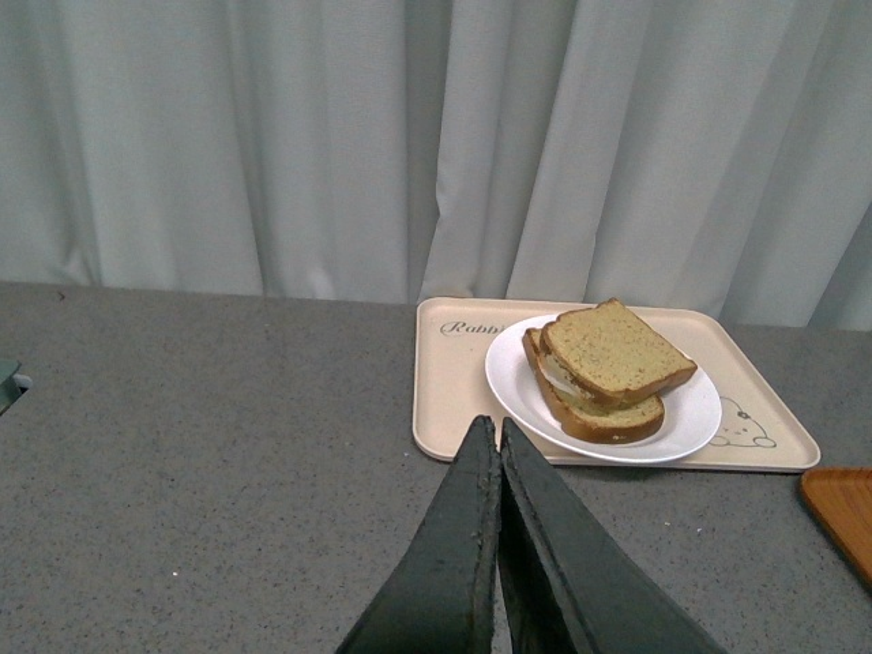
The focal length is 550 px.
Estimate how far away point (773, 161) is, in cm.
59.4
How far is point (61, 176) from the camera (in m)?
0.619
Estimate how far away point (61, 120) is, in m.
0.580
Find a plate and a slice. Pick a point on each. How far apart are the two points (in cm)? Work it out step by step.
Plate: pixel (691, 421), depth ≈ 49.7 cm
Slice: pixel (604, 346), depth ≈ 51.0 cm
Difference across the image ≈ 10.3 cm
Depth difference = 51.0 - 49.7 = 1.3 cm
Straight-line distance = sqrt(difference across the image^2 + depth difference^2) = sqrt(10.3^2 + 1.3^2) = 10.4 cm
